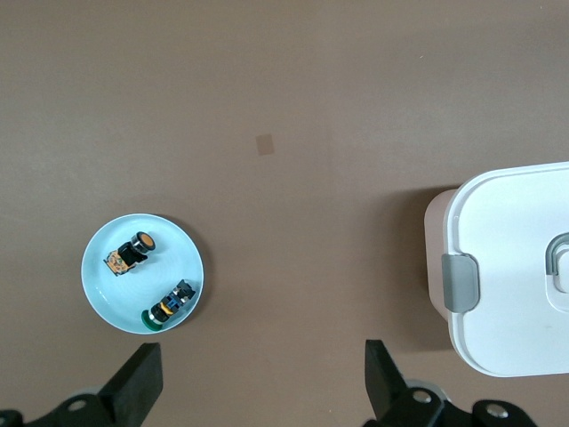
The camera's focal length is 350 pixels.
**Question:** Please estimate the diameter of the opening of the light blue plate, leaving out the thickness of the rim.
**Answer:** About 17.6 cm.

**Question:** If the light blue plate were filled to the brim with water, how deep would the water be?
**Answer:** About 1.6 cm.

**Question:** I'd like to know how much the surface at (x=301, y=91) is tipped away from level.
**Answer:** About 0 deg.

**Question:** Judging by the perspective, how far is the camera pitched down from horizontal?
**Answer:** About 86 deg.

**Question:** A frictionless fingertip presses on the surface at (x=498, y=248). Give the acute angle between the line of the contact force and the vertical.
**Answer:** About 2 deg.

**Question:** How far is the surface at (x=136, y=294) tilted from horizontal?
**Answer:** About 2 deg.

